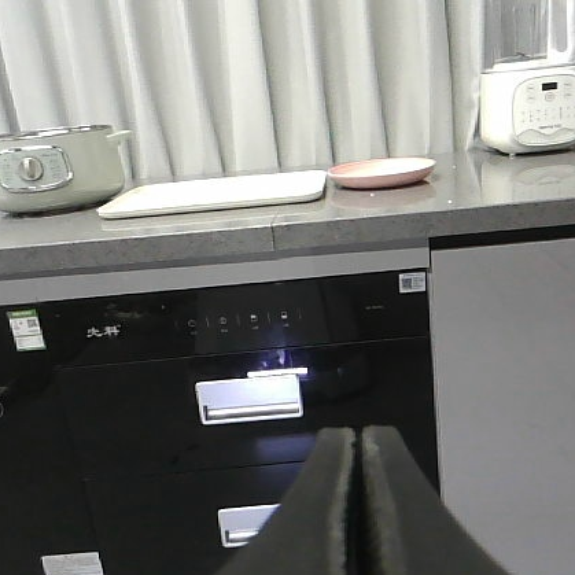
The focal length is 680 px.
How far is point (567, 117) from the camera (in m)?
1.36
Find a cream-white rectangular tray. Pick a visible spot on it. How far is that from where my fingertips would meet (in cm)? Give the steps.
Where the fingertips would meet: at (359, 478), depth ≈ 12.0 cm
Cream-white rectangular tray: at (247, 191), depth ≈ 125.2 cm
Ahead = object depth − fingertip depth = 125.2 − 12.0 = 113.2 cm
Right of the fingertips ≈ -20.4 cm
Down from the fingertips ≈ -24.5 cm
Total distance = √(ahead² + right² + down²) = √(113.2² + (-20.4)² + (-24.5)²) = 117.6 cm
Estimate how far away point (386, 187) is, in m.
1.19
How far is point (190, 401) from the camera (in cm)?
110.1
